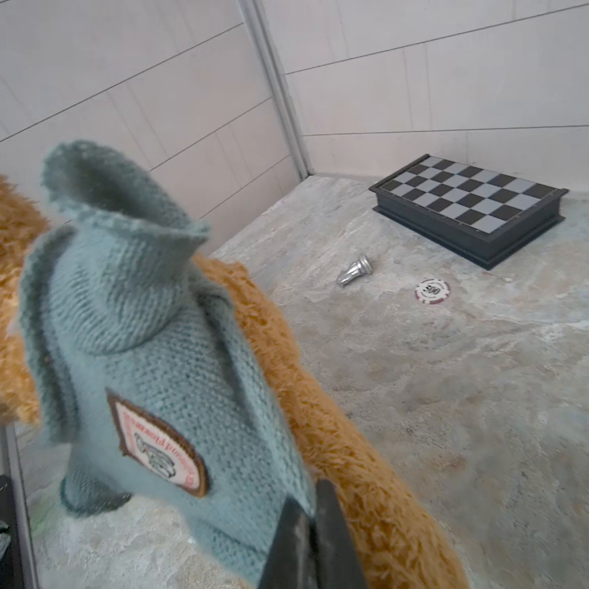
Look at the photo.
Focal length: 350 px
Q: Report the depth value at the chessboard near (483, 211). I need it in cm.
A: 44.5 centimetres or so.
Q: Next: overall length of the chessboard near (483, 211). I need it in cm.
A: About 25.2 centimetres, I think.
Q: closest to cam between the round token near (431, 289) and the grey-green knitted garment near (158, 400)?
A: That would be the grey-green knitted garment.
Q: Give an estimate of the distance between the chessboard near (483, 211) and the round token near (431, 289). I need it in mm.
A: Straight line: 119 millimetres.
